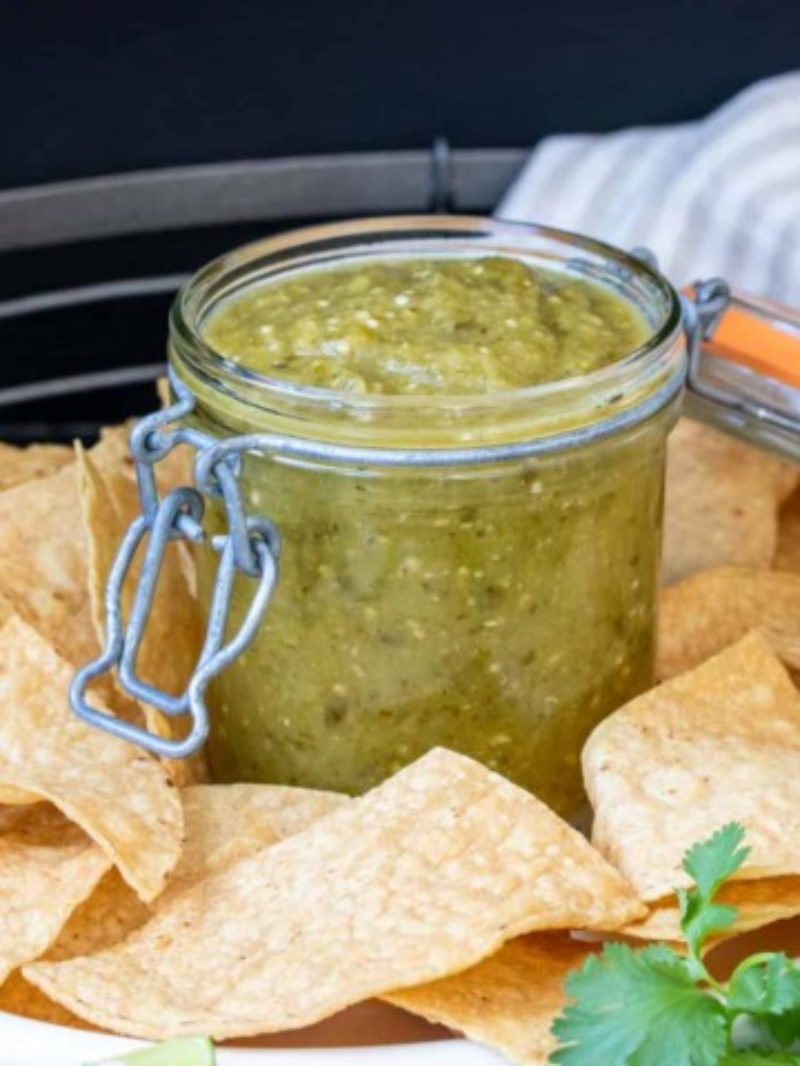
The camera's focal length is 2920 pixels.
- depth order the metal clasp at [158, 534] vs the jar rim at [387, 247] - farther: The jar rim.
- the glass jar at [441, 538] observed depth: 497 millimeters.
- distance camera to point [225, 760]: 544 millimeters.
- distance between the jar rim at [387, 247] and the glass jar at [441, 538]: 90 millimeters.
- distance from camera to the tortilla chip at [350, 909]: 474 millimeters.
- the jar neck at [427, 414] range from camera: 488 millimeters.
